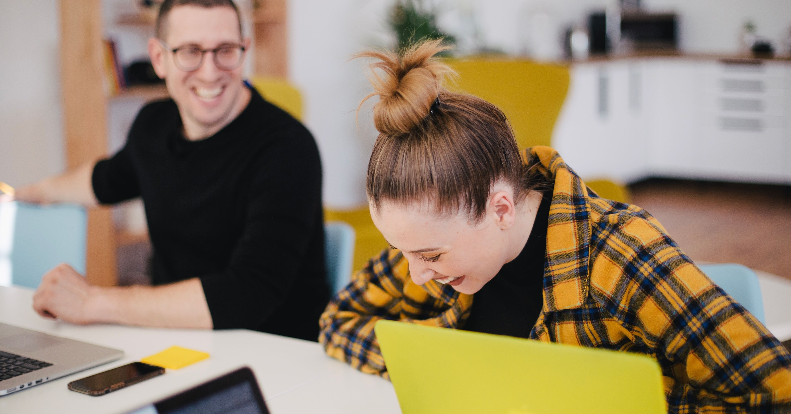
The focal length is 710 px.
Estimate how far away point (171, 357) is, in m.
1.182
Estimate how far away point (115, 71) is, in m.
2.965
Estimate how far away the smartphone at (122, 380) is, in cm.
108.3
